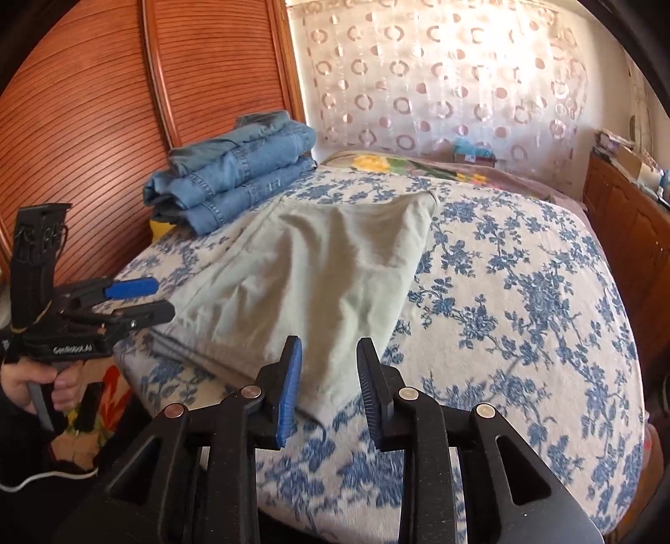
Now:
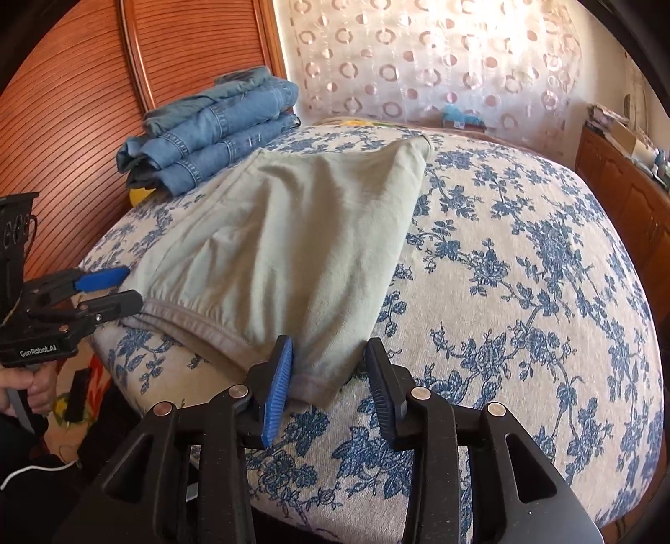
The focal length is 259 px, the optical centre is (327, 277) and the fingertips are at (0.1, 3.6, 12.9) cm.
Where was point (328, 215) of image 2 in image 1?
[342, 270]
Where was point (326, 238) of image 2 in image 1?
[340, 294]
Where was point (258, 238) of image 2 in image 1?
[282, 290]
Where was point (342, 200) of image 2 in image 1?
[355, 259]
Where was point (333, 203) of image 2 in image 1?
[347, 259]
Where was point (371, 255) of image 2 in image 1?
[377, 310]
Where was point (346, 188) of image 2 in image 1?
[359, 247]
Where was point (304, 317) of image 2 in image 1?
[320, 366]
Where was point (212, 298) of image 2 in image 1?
[242, 339]
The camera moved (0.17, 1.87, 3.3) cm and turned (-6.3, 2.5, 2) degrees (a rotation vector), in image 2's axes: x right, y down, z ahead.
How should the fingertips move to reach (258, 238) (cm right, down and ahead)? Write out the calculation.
Same point in image 1: (282, 290)
Lens distortion: too large to triangulate
Depth ≈ 17.7 cm
Right of the camera ≈ -4.9 cm
Down from the camera ≈ -2.8 cm
Offset = (right, down, depth) − fingertips = (-4.9, -2.8, 17.7) − (0.1, 3.6, 12.9) = (-5.0, -6.4, 4.8) cm
Would closing now pinch that exact spot? no
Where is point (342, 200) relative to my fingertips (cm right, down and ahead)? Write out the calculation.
Same point in image 1: (355, 259)
Lens distortion: too large to triangulate
Depth ≈ 18.3 cm
Right of the camera ≈ 1.0 cm
Down from the camera ≈ -5.6 cm
Offset = (right, down, depth) − fingertips = (1.0, -5.6, 18.3) − (0.1, 3.6, 12.9) = (0.9, -9.2, 5.4) cm
Would closing now pinch that exact spot? no
